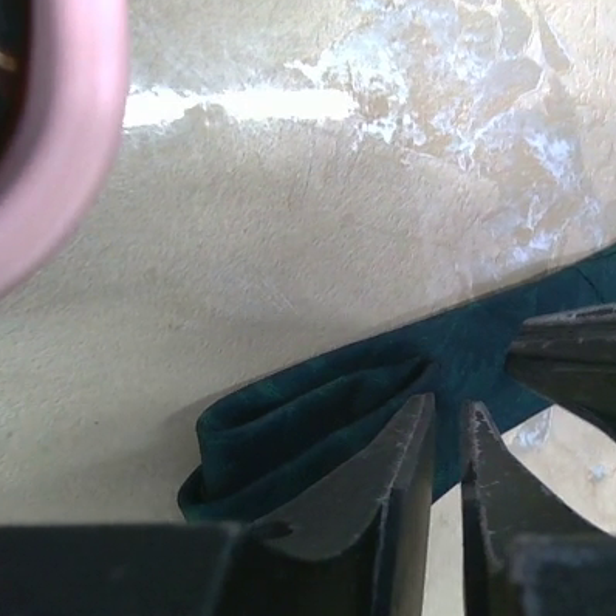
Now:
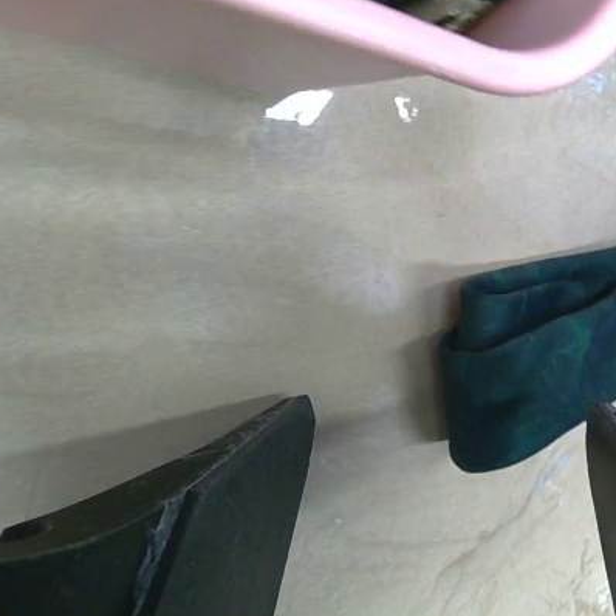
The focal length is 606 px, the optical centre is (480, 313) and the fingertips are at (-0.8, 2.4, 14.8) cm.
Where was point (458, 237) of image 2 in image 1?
[210, 346]
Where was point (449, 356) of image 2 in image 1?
[187, 511]
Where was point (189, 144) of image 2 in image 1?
out of view
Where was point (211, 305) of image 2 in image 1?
out of view
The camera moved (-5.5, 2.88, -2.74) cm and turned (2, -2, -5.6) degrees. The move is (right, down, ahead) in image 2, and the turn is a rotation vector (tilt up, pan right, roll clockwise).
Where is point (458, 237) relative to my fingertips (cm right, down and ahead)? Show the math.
Match in image 1: (210, 346)
Lens distortion: small
With the camera's turn undone = (210, 346) rotated by (-2, 2, 5.6) degrees = (232, 341)
Disparity in x = 232 - 458 = -226 px
Pixels from centre = 232 - 480 = -248 px
Depth = (focal length * move right - pixels from centre * move ahead) / disparity = (606 * (-5.5) - (-248) * (-2.74)) / (-226) = (-3333 - 679.52) / (-226) = -4012.52 / (-226) = 17.8 cm
Right of the camera = (x - centre x) * depth / focal length = (458 - 480) * 17.8 / 606 = -0.6 cm
Down from the camera = (y - centre y) * depth / focal length = (237 - 313) * 17.8 / 606 = -2.2 cm
From the fingertips = (right, down, depth) - fingertips = (-0.6, -2.2, 17.8) - (-0.8, 2.4, 14.8) = (0.2, -4.6, 3.0) cm
Would closing now pinch that exact spot? no
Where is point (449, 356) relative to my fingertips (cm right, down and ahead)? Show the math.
Match in image 1: (187, 511)
Lens distortion: small
With the camera's turn undone = (187, 511) rotated by (-2, 2, 5.6) degrees = (191, 503)
Disparity in x = 191 - 449 = -258 px
Pixels from centre = 191 - 480 = -289 px
Depth = (focal length * move right - pixels from centre * move ahead) / disparity = (606 * (-5.5) - (-289) * (-2.74)) / (-258) = (-3333 - 791.86) / (-258) = -4124.86 / (-258) = 16.0 cm
Right of the camera = (x - centre x) * depth / focal length = (449 - 480) * 16.0 / 606 = -0.8 cm
Down from the camera = (y - centre y) * depth / focal length = (356 - 313) * 16.0 / 606 = 1.1 cm
From the fingertips = (right, down, depth) - fingertips = (-0.8, 1.1, 16.0) - (-0.8, 2.4, 14.8) = (0.0, -1.3, 1.2) cm
Would closing now pinch that exact spot? no
